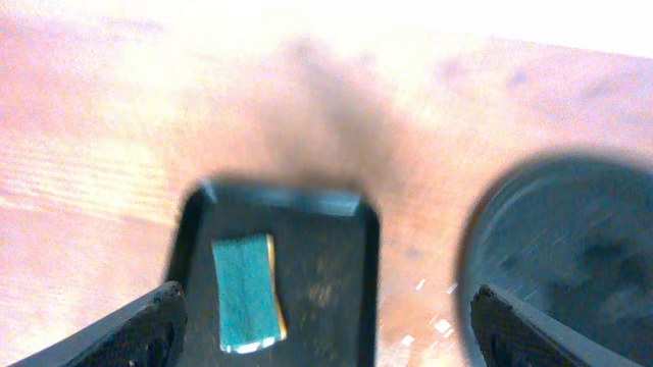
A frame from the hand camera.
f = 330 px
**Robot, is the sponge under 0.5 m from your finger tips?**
Yes.

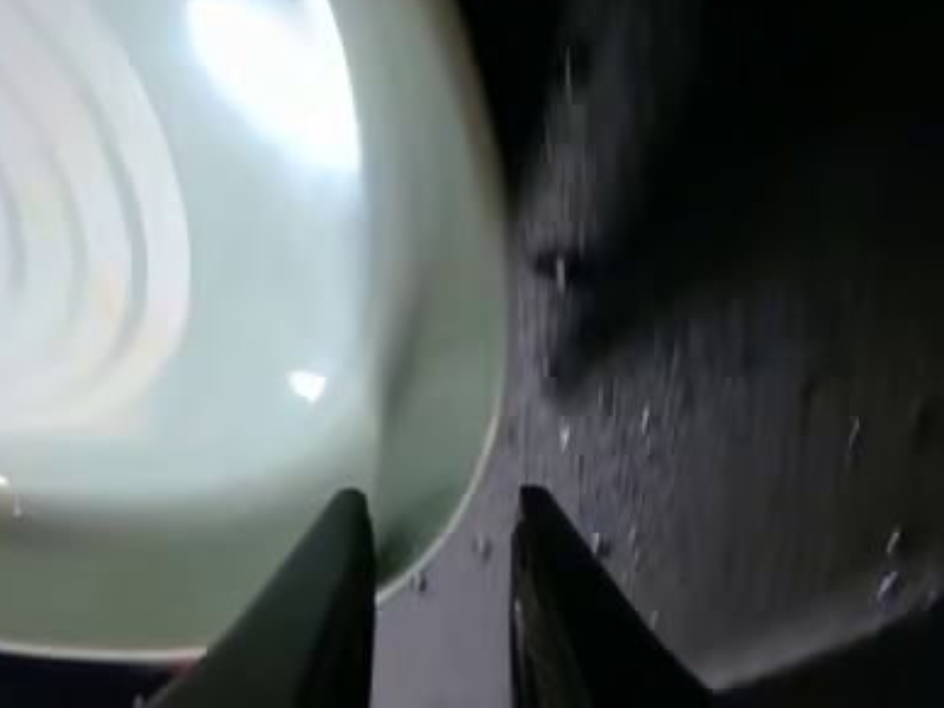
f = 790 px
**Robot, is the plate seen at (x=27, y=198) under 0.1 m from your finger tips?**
Yes.

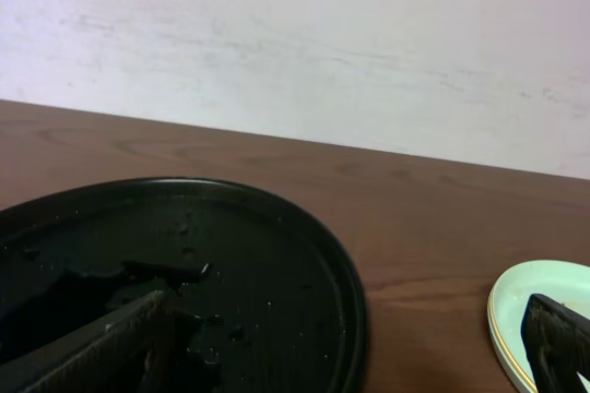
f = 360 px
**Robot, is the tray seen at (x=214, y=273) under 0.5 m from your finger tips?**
Yes.

